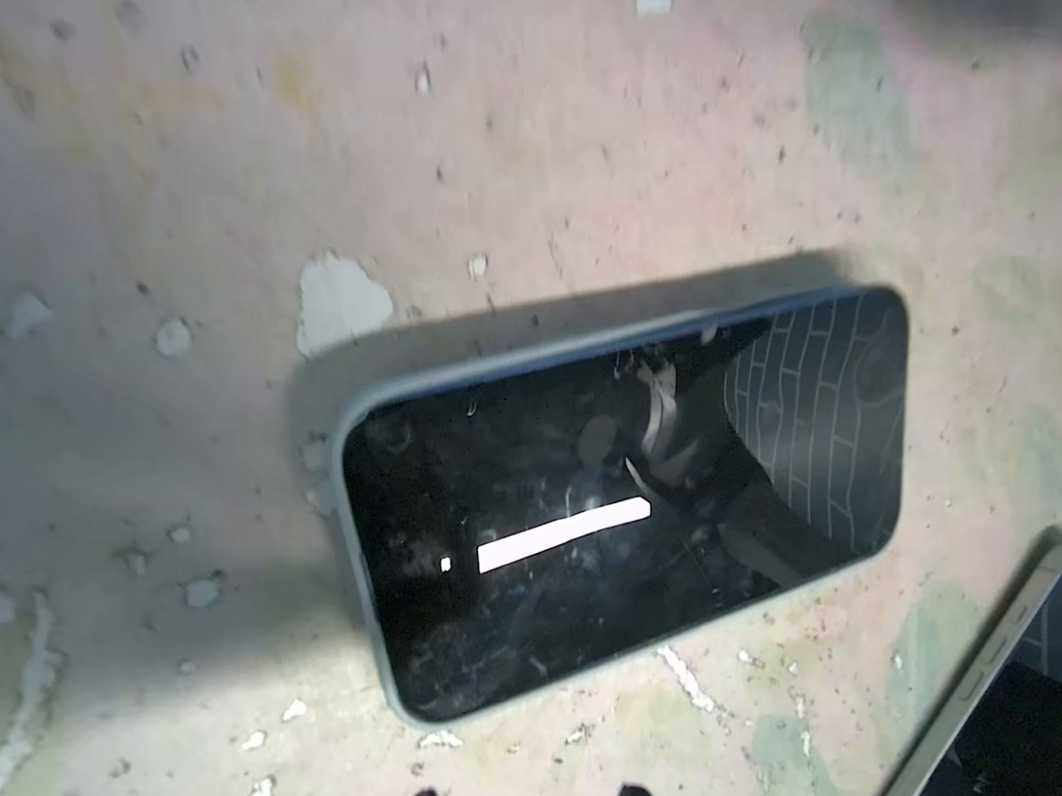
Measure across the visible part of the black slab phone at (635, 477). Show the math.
Real size ≈ 7.2 cm
Endpoints: (602, 330), (671, 637)
Apparent size = √((671 - 602)² + (637 - 330)²) = 315 px
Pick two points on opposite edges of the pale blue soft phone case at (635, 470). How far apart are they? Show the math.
Real size ≈ 7.3 cm
Endpoints: (593, 330), (685, 633)
Apparent size = √((685 - 593)² + (633 - 330)²) = 317 px
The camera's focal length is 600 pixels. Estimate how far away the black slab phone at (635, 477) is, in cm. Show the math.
Depth = focal length × real size / apparent size = 600 × 7.2 / 315 = 13.7 cm
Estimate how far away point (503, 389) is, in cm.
12.4
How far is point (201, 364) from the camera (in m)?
0.118
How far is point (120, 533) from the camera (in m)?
0.117
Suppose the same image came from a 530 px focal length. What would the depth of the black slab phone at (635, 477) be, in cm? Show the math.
Depth = focal length × real size / apparent size = 530 × 7.2 / 315 = 12.1 cm
